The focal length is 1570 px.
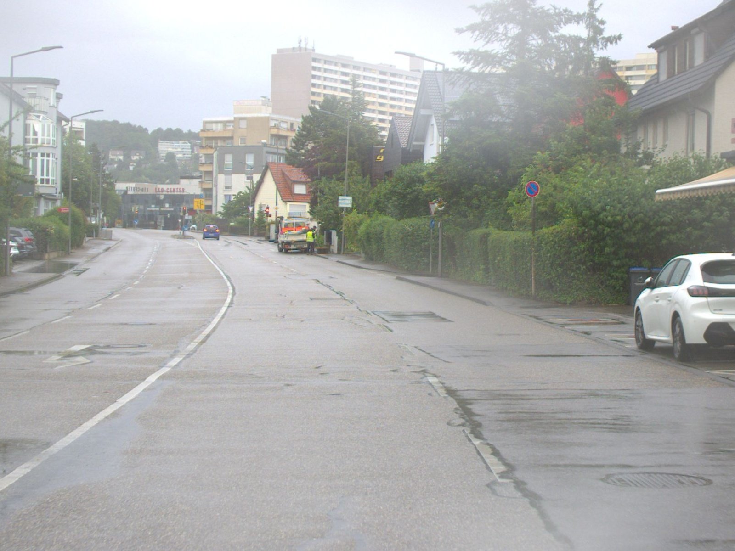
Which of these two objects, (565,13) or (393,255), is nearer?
(565,13)

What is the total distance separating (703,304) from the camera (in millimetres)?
20698

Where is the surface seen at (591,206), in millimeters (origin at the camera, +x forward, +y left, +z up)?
(38672, -5502, 1682)

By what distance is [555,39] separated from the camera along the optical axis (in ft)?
191

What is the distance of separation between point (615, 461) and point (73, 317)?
70.1 ft

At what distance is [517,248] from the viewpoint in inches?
1824

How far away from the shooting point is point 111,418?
13800 mm

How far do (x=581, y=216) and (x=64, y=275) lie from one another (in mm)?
23957

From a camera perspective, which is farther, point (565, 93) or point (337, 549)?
point (565, 93)

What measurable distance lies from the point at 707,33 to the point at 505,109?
1118 cm

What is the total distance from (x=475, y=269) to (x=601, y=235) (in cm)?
1947

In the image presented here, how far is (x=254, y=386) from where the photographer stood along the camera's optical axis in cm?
1728

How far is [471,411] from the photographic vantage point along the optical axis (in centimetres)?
1480

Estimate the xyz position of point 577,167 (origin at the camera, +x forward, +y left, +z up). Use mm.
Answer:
(46720, -6243, 3194)

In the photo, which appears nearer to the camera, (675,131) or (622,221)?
(622,221)

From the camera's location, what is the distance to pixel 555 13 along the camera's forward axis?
5757 centimetres

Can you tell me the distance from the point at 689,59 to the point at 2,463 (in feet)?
137

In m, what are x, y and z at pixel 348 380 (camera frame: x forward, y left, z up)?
(18.16, 0.22, -1.20)

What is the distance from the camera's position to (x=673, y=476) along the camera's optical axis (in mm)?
10644

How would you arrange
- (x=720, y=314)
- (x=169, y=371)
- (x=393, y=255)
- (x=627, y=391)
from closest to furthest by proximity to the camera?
1. (x=627, y=391)
2. (x=169, y=371)
3. (x=720, y=314)
4. (x=393, y=255)

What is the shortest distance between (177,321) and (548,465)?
65.1 feet

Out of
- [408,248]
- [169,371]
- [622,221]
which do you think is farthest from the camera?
[408,248]

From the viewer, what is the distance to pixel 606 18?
6013 cm
